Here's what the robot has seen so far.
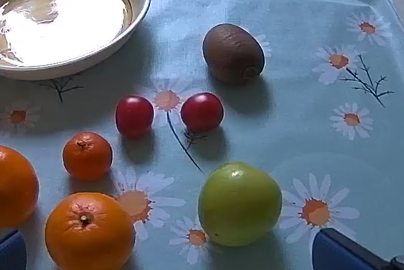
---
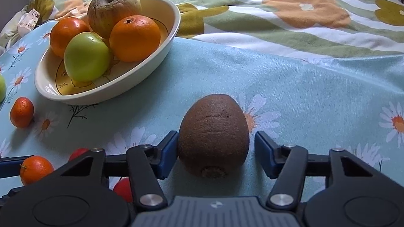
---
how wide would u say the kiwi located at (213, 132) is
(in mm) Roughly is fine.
About 41 mm
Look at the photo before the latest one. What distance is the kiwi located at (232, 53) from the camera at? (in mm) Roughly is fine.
About 371 mm
